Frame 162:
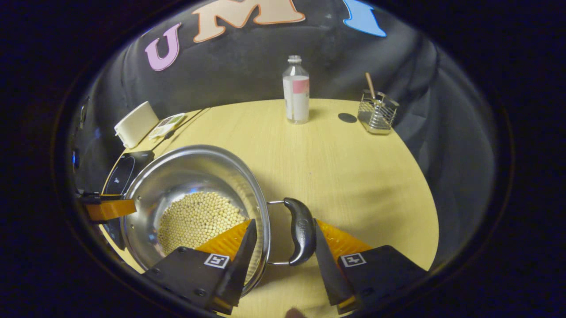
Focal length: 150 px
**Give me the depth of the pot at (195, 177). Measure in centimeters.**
The depth is 21.6 cm.

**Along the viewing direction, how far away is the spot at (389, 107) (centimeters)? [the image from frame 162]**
Roughly 24.3 cm from the viewpoint.

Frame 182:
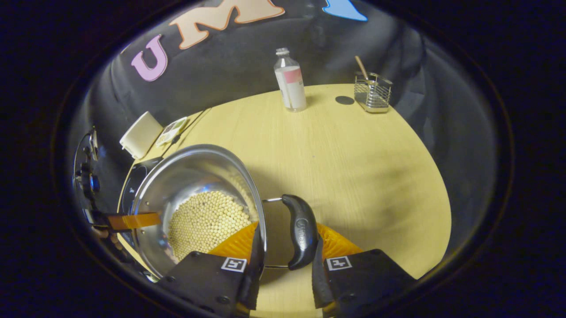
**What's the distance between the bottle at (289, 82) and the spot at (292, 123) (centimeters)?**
Around 11.7 cm, point to point.

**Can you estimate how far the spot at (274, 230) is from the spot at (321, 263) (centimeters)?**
Just about 13.4 cm.

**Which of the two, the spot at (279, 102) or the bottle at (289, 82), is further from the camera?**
The spot at (279, 102) lies farther out.

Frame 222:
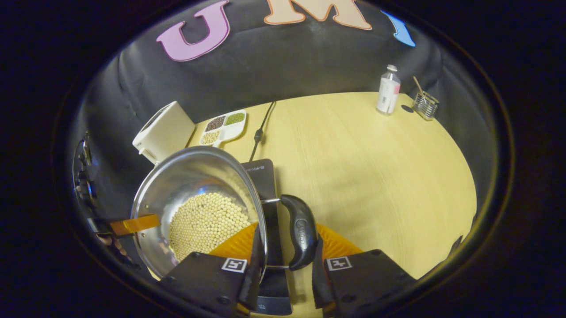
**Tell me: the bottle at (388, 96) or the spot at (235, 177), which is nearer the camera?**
The spot at (235, 177) is closest.

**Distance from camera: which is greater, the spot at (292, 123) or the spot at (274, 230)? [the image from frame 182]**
That's the spot at (292, 123).

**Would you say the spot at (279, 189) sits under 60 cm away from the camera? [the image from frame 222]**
yes

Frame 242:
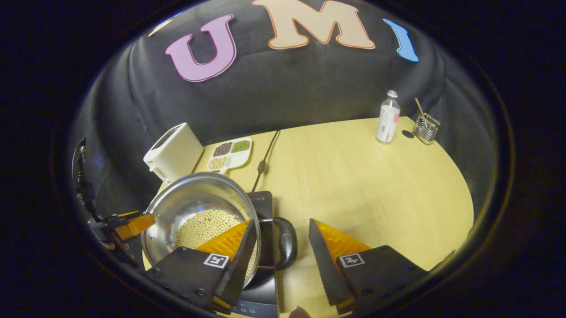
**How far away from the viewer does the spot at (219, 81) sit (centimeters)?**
Around 37.7 cm.

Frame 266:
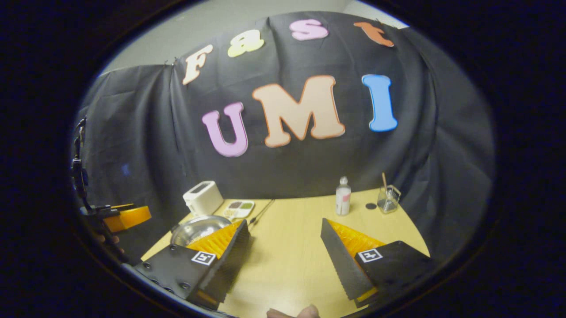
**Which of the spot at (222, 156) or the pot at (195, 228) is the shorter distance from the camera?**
the pot at (195, 228)

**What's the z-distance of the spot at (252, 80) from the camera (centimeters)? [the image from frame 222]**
Close to 40.0 cm.

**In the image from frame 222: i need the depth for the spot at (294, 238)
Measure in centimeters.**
Estimated at 10.1 cm.

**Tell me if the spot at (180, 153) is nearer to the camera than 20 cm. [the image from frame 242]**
no

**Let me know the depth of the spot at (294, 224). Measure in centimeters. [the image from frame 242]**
I'd say 26.8 cm.

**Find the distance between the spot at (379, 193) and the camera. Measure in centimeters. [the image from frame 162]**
The spot at (379, 193) sits about 20.0 cm away.

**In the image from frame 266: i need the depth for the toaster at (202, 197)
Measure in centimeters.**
Close to 63.7 cm.

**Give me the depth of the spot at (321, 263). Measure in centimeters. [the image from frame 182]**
The camera is 6.6 cm from the spot at (321, 263).

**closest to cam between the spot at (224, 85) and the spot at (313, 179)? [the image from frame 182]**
The spot at (313, 179) is nearer the lens.

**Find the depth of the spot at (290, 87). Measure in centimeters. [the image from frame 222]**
Close to 44.1 cm.

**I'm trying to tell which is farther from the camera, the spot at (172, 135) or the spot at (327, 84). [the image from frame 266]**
The spot at (172, 135) is the more distant one.

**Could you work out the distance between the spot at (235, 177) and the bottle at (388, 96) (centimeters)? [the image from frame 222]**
It comes to 44.9 cm.

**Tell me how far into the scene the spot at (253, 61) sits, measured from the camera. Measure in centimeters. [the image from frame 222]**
Looks like 33.3 cm.

